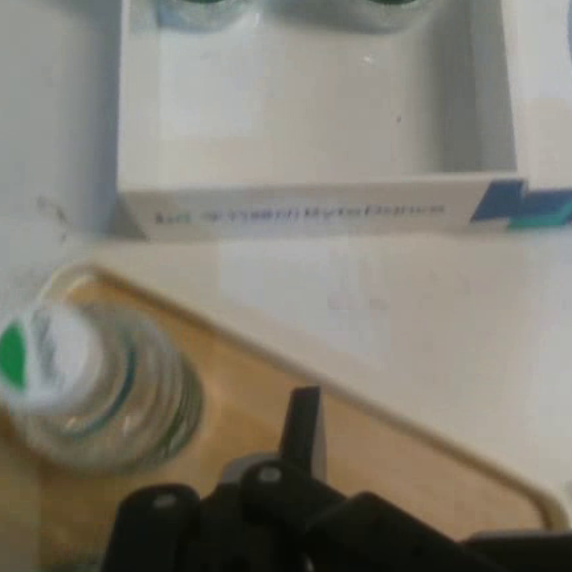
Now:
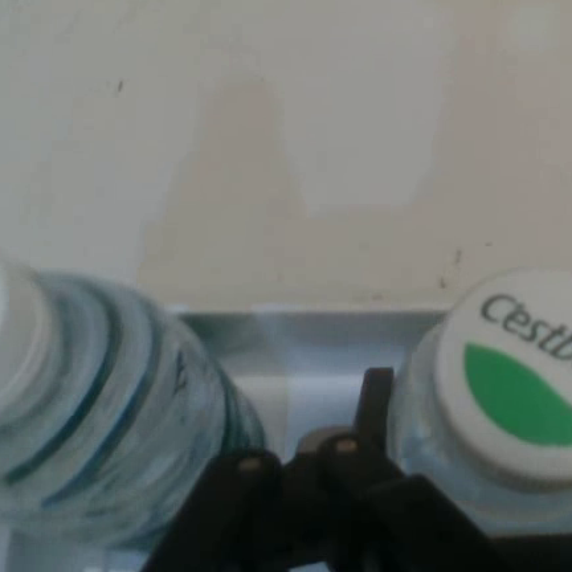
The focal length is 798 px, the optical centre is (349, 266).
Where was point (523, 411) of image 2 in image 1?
out of view
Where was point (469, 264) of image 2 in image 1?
out of view
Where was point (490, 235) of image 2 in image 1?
out of view
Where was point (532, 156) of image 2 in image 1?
out of view
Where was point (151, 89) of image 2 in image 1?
out of view
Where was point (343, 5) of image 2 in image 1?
out of view
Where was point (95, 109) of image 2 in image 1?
out of view
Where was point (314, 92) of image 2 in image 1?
out of view
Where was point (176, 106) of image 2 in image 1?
out of view
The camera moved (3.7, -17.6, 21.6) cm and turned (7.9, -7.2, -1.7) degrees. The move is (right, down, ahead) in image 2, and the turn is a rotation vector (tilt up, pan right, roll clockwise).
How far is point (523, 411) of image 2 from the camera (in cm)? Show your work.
Match in image 1: out of view, so can't triangulate
Depth ≈ 13.2 cm
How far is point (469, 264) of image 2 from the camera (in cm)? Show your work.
Match in image 1: out of view, so can't triangulate
Depth ≈ 33.0 cm
